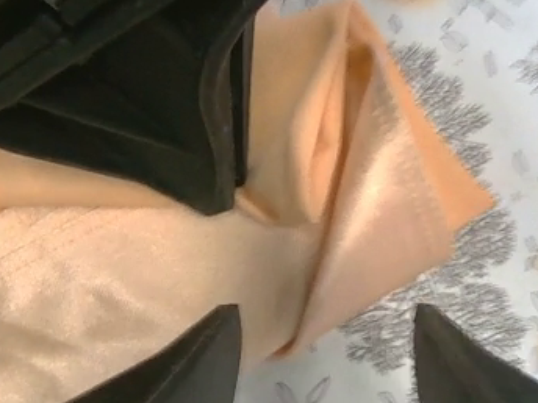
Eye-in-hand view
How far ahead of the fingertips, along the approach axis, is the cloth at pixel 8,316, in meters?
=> 0.030
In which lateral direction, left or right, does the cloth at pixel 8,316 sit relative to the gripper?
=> left
